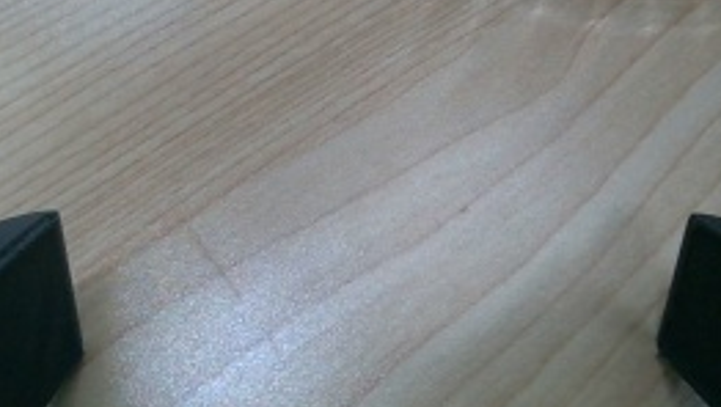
Question: camera distance: pixel x=681, y=114 less than pixel x=488, y=394?
[A] No [B] Yes
Answer: A

Question: depth from camera for pixel x=350, y=372
[A] 9.3 cm [B] 13.5 cm
Answer: A

Question: Seen from the camera, which is farther off, pixel x=598, y=67 or pixel x=645, y=287?
[A] pixel x=598, y=67 [B] pixel x=645, y=287
Answer: A

Question: i need the depth for pixel x=367, y=325
[A] 32.1 cm [B] 14.4 cm [C] 9.7 cm [D] 21.5 cm
Answer: C

Question: Estimate how far pixel x=681, y=114 lies from pixel x=598, y=67 in the physical scene. I need it in cm.
Answer: 1.8 cm

Question: What is the Euclidean distance between pixel x=367, y=325 and pixel x=339, y=215 (cm)?
Answer: 2.0 cm

Question: Would you say pixel x=339, y=215 lies more than 6 cm from where the camera is?
[A] Yes [B] No
Answer: A

